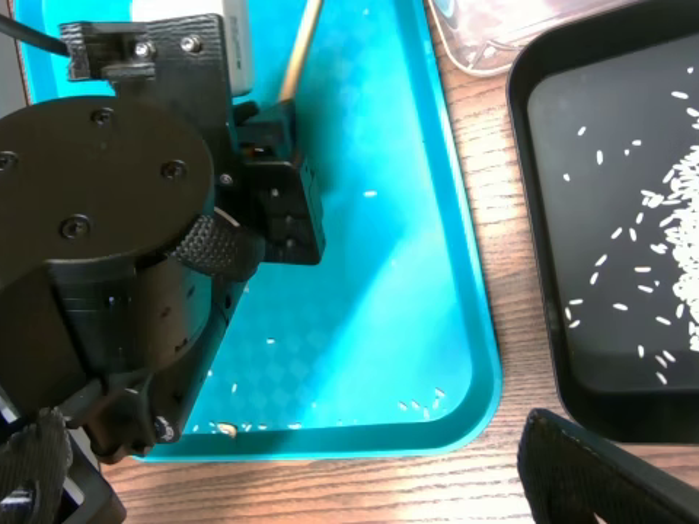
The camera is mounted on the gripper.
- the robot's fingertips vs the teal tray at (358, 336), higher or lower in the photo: lower
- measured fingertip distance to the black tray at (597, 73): 240 millimeters
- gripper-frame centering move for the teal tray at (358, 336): right: 41 millimeters, down: 94 millimeters
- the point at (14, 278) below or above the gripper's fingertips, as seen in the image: above
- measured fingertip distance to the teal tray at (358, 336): 203 millimeters
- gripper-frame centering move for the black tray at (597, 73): right: 150 millimeters, up: 59 millimeters
